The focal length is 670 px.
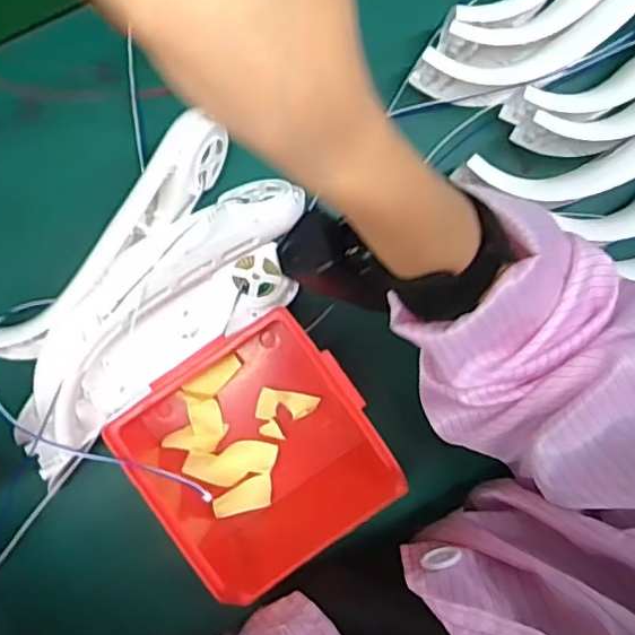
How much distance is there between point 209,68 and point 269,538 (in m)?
0.310

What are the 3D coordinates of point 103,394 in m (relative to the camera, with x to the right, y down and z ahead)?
(-0.123, 0.044, 0.383)

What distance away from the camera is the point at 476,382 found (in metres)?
0.314

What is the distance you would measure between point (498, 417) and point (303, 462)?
0.450 ft

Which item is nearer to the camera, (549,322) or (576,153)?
(549,322)

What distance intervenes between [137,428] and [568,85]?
1.143 ft

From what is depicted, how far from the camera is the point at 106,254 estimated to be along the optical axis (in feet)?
1.219

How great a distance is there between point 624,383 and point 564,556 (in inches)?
3.60

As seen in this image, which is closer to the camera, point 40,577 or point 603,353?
point 603,353

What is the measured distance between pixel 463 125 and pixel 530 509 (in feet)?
0.798

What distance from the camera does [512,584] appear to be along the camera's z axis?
0.300 meters

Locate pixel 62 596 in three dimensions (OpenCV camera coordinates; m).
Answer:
(-0.162, 0.177, 0.423)

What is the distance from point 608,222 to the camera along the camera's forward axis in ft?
1.431

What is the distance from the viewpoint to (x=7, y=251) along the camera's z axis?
440 mm

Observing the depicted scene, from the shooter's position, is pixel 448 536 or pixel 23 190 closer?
pixel 448 536

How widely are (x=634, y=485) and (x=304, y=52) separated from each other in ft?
0.730

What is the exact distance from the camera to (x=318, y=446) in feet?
1.406

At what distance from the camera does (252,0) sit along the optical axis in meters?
0.166

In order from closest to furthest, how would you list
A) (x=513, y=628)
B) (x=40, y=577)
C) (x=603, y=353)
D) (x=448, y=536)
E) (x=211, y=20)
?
(x=211, y=20) → (x=513, y=628) → (x=603, y=353) → (x=448, y=536) → (x=40, y=577)

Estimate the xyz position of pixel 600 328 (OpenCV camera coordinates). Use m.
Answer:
(0.140, 0.005, 0.328)

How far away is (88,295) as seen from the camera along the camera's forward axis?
0.371 m

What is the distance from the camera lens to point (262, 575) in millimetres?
397

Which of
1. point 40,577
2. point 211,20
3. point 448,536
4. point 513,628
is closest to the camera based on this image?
point 211,20
